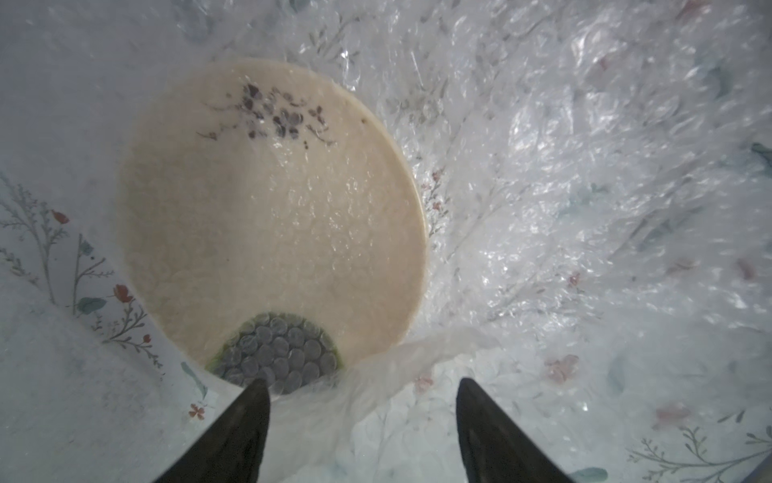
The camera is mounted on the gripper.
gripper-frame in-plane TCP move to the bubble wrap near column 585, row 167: Right: 9 centimeters and up: 6 centimeters.
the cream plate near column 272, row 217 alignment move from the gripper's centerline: Left: 5 centimeters and up: 3 centimeters.
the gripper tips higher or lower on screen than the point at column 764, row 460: Higher.
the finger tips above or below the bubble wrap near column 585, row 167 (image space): Below.
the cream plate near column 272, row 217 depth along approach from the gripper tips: 7 centimeters.
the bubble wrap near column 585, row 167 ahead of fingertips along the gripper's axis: 5 centimeters.
